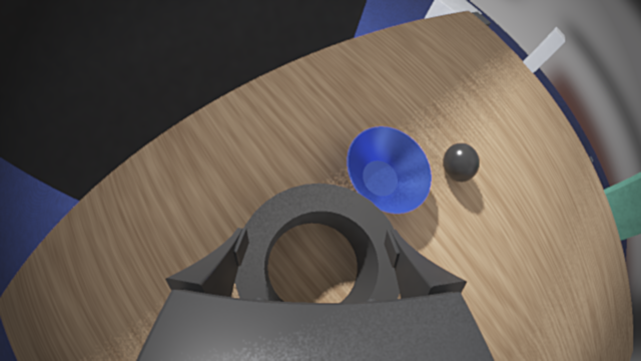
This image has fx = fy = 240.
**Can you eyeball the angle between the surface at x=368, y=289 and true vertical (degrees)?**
around 1°

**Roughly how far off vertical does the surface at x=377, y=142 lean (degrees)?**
around 39°

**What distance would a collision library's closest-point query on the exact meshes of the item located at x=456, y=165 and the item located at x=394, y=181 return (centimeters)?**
around 3.3 cm

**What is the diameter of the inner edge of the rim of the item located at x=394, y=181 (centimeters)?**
around 8.0 cm

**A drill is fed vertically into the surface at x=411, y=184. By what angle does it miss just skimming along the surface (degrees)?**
around 40°

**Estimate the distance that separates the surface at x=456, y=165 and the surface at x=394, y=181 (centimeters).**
around 6.8 cm

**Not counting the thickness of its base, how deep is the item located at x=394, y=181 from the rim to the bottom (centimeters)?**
around 2.7 cm

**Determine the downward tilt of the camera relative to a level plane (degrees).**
around 68°

